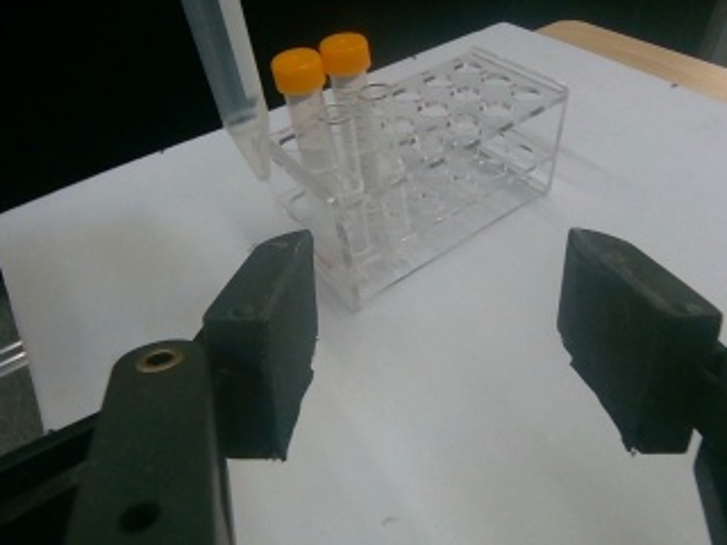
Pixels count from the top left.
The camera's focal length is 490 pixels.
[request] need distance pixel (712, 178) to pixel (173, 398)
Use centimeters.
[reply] roughly 35.5 centimeters
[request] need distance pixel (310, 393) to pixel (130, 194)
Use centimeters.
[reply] roughly 22.4 centimeters
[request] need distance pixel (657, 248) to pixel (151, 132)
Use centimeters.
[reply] roughly 77.4 centimeters
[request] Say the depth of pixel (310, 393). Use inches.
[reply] roughly 9.2 inches
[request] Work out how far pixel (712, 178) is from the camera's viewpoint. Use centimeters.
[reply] roughly 30.4 centimeters
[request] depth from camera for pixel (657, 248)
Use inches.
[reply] roughly 10.5 inches
